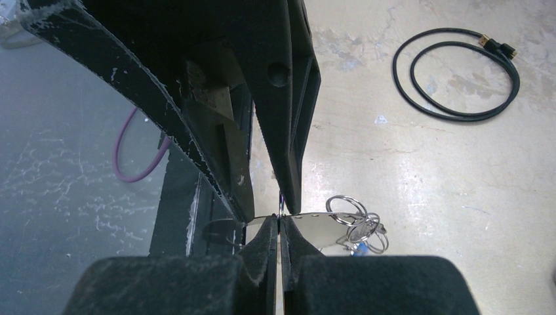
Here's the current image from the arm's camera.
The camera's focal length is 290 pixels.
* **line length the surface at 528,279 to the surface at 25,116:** 70.0cm
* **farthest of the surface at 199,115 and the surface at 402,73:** the surface at 402,73
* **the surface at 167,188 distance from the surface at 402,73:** 37.1cm
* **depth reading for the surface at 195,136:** 12.0cm
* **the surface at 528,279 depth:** 29.0cm
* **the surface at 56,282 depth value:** 32.4cm
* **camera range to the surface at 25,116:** 44.0cm
